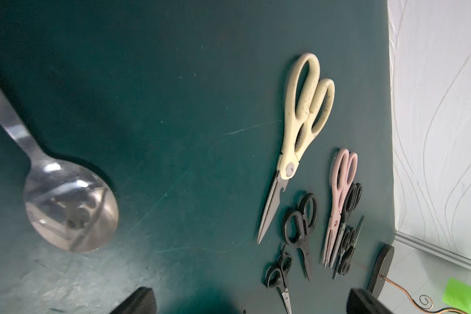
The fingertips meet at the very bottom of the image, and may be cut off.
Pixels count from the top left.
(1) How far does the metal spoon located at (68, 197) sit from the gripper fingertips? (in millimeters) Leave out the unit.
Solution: 106
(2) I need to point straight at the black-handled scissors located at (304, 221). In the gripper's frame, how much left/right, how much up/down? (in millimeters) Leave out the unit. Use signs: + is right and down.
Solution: (71, 85)
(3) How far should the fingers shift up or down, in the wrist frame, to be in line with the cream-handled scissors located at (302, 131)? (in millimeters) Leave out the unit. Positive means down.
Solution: -30
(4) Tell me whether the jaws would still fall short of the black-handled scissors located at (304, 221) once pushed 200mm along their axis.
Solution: No
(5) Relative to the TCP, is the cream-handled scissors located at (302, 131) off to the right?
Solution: Yes
